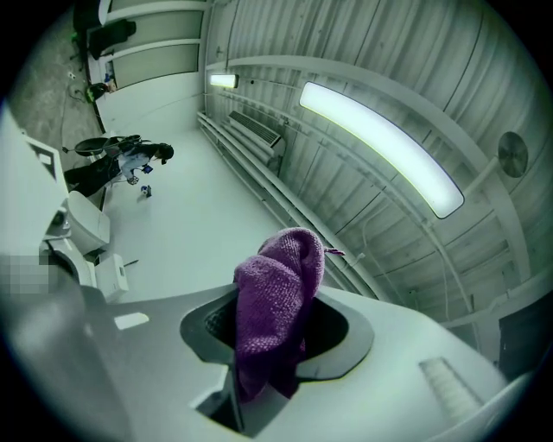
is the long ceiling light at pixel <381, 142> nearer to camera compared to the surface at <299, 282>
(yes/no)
no
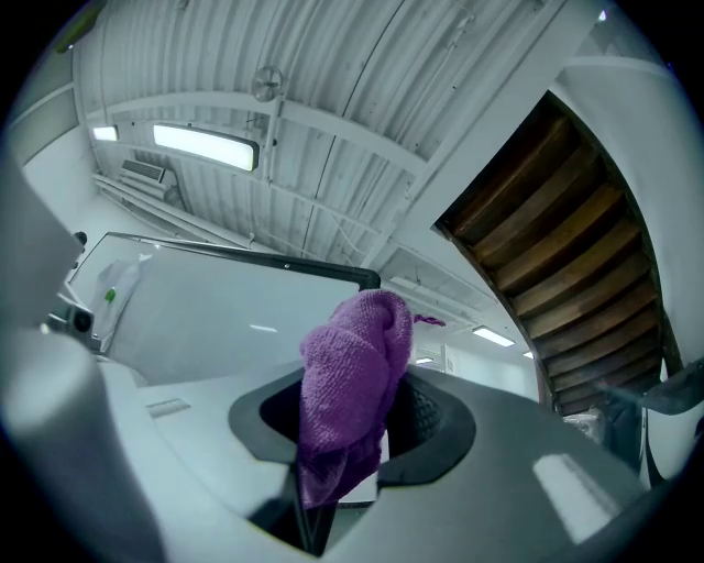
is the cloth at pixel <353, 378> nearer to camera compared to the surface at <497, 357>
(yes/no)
yes
